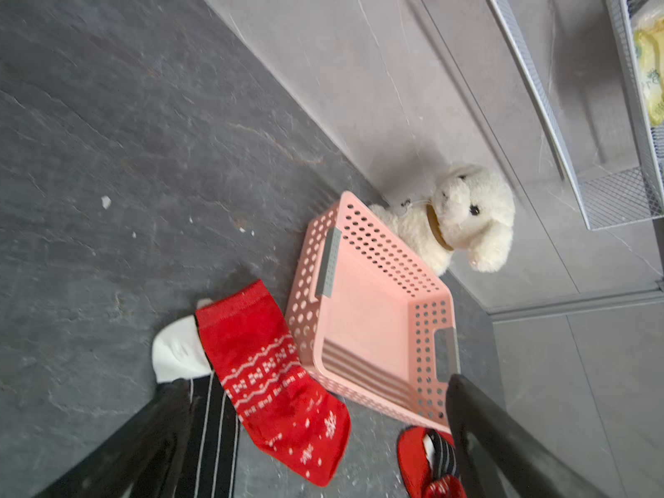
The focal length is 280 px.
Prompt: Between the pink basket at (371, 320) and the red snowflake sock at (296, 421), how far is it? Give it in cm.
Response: ~20.0cm

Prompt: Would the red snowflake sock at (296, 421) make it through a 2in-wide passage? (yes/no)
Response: no

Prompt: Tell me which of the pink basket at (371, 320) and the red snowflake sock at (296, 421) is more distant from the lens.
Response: the pink basket

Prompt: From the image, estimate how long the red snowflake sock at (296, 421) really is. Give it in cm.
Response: ~22.3cm

